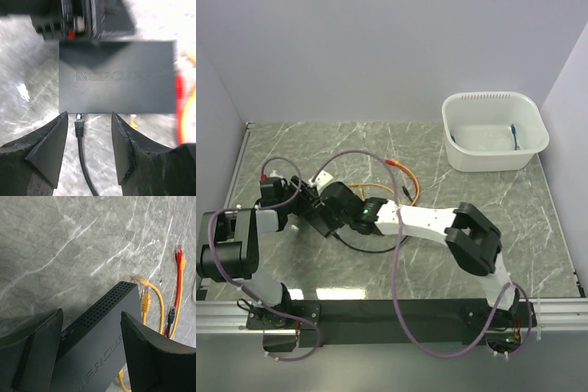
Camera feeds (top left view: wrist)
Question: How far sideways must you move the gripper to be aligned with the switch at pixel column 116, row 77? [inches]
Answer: Right: 1.3 inches

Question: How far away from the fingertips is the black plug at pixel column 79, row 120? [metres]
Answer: Approx. 0.079 metres

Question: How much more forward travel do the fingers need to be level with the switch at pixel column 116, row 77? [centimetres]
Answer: Approx. 7.7 centimetres

